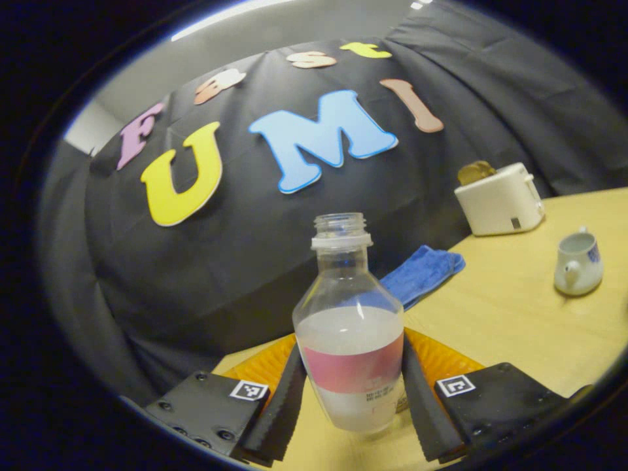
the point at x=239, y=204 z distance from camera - 47 cm
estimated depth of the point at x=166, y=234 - 49 cm
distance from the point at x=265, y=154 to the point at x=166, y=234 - 37 cm
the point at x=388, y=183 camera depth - 45 cm
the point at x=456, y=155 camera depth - 43 cm
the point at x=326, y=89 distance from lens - 47 cm
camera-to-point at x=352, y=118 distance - 46 cm
